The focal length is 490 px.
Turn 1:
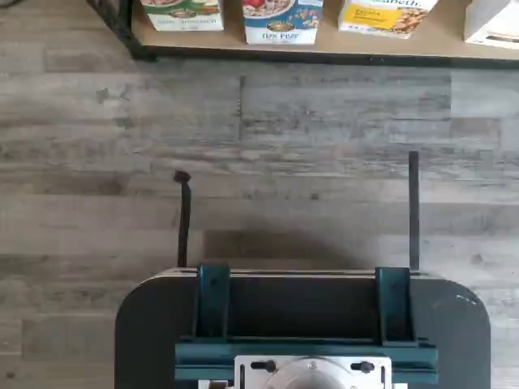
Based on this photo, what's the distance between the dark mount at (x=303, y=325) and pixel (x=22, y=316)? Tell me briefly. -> Just about 25.3 inches.
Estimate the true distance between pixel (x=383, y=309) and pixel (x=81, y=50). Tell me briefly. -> Around 30.9 inches.
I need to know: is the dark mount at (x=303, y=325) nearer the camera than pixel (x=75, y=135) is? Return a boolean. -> true
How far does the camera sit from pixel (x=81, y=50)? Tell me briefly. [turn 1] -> It's about 39.4 inches away.
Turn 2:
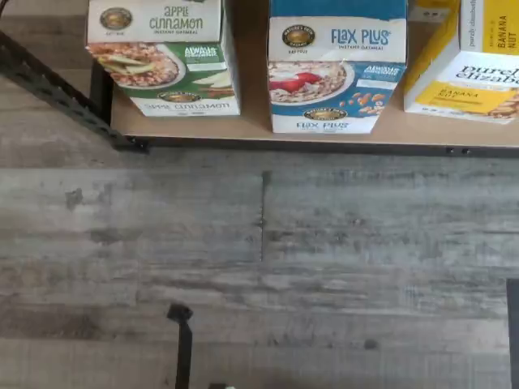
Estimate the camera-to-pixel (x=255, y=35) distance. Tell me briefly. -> 25.6 inches from the camera.
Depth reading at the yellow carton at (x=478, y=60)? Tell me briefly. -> Roughly 17.7 inches from the viewpoint.
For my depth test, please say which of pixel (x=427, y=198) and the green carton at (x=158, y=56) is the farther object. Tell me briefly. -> Pixel (x=427, y=198) is the more distant one.
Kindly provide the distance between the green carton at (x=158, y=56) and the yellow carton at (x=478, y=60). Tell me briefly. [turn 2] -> Roughly 11.6 inches in a straight line.
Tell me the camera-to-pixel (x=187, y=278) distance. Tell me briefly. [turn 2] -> 27.7 inches from the camera.
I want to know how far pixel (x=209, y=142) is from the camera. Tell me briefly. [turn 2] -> 26.7 inches from the camera.
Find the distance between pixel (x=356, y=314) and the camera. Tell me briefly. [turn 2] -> It's roughly 27.0 inches from the lens.
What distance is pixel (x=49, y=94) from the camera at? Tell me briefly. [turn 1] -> About 39.4 inches.
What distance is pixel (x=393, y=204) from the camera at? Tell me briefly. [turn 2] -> Its depth is about 27.4 inches.
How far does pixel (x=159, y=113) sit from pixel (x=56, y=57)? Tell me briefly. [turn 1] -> That's roughly 9.4 inches.
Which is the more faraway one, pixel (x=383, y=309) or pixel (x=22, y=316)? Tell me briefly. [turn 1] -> That would be pixel (x=22, y=316).
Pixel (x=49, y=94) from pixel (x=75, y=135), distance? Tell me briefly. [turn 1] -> ~3.9 inches
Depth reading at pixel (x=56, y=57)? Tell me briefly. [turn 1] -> I'd say 39.5 inches.
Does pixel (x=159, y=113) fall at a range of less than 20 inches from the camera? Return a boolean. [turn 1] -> false
